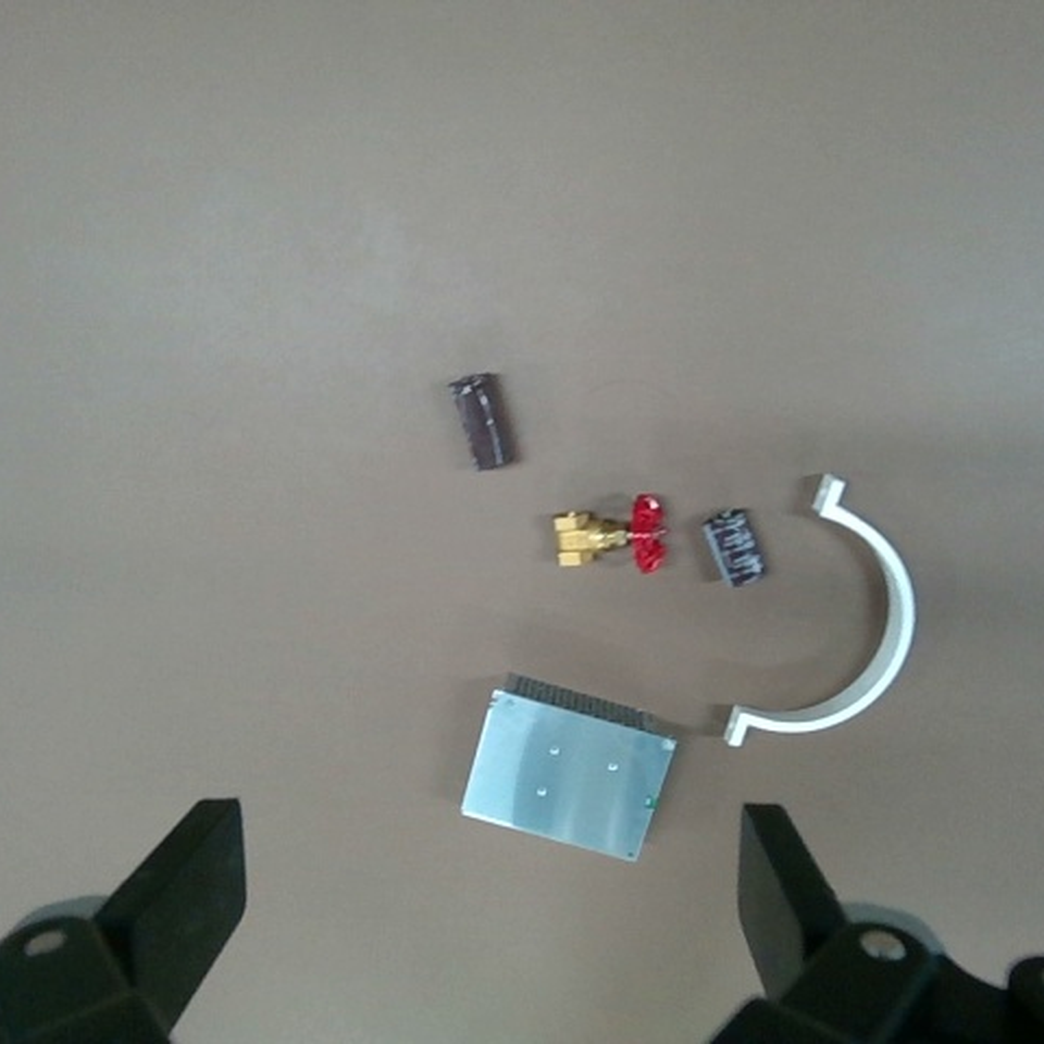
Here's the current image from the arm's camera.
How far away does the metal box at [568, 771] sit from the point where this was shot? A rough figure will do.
0.59 meters.
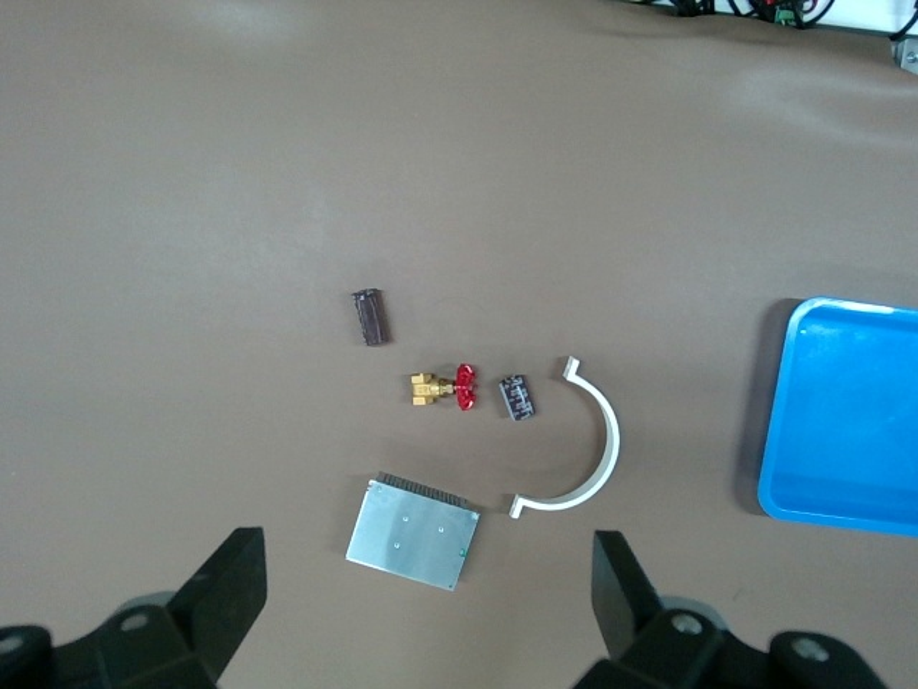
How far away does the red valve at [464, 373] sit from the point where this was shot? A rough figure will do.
0.62 meters.
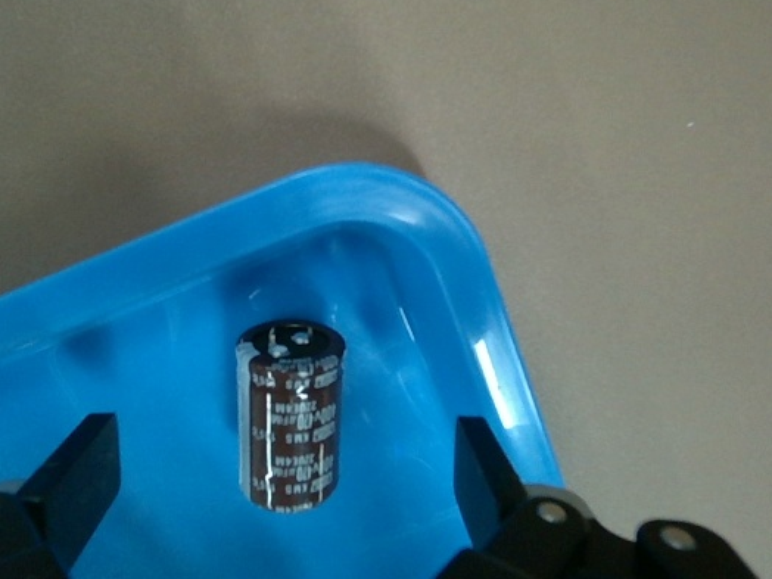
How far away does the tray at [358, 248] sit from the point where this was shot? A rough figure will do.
0.17 meters.
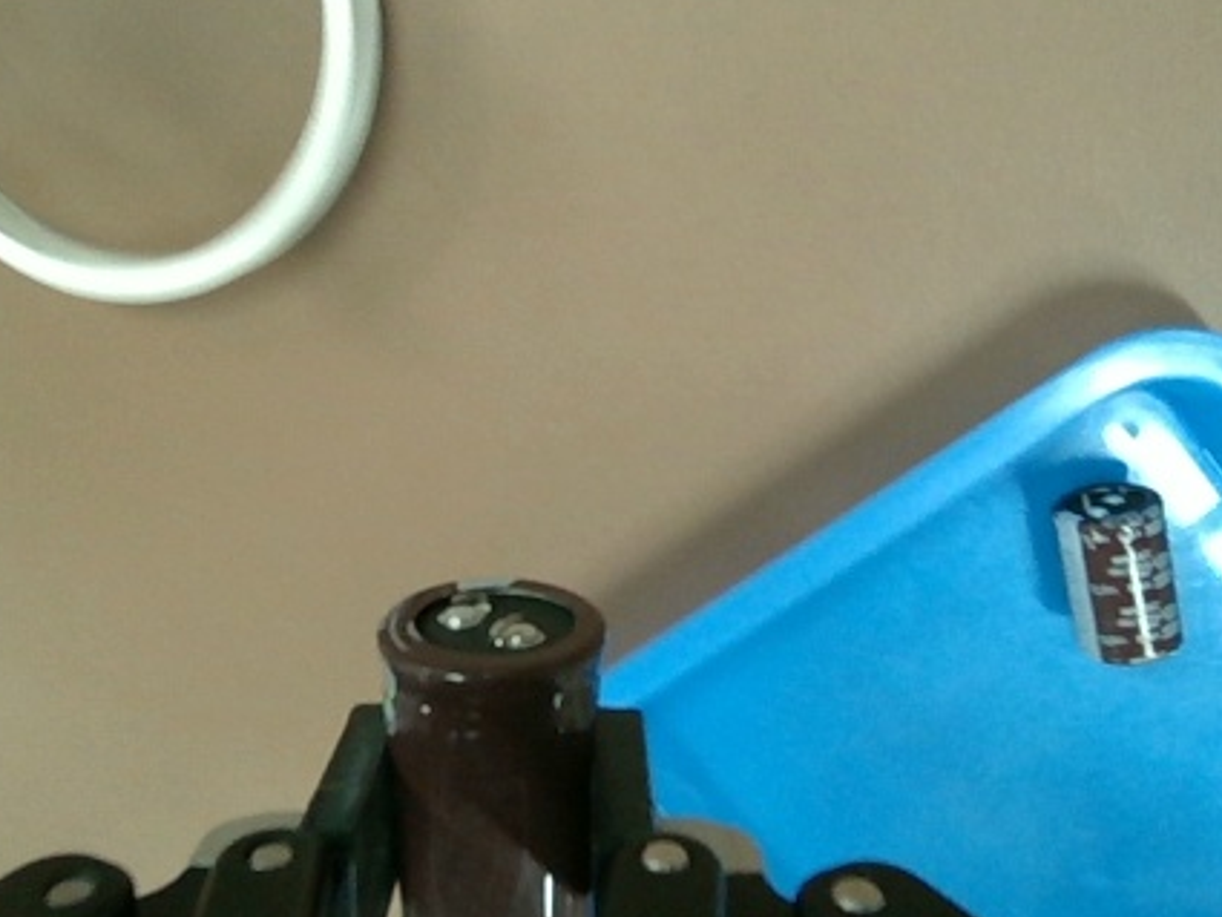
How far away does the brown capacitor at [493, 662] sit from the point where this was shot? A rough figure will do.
0.14 meters.
